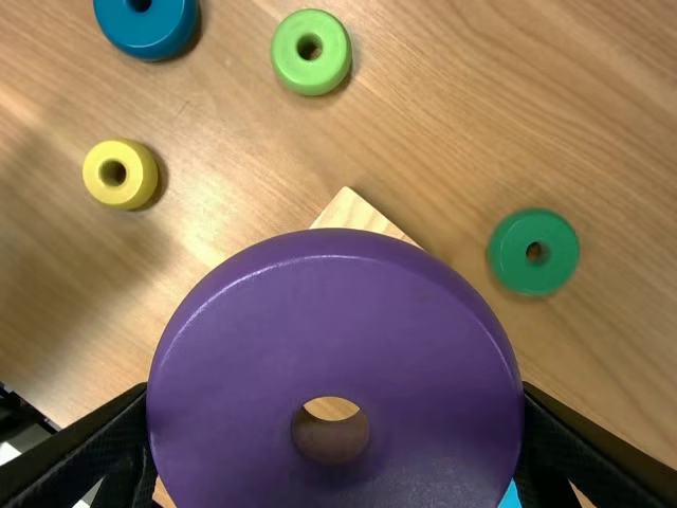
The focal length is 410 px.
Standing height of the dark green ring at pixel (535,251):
0.020 meters.
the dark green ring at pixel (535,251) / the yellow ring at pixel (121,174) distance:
0.294 meters.
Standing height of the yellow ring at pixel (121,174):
0.021 meters.
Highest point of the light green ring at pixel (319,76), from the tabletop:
0.020 meters.
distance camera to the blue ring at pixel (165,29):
0.264 meters.
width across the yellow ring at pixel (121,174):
0.048 meters.
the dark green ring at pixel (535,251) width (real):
0.057 meters.
